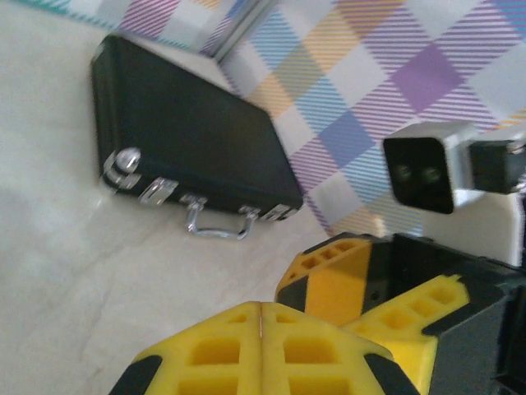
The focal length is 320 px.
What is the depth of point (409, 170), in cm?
16.8
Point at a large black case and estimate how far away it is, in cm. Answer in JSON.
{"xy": [179, 140], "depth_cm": 36.5}
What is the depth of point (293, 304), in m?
0.16
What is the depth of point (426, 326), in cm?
11.5
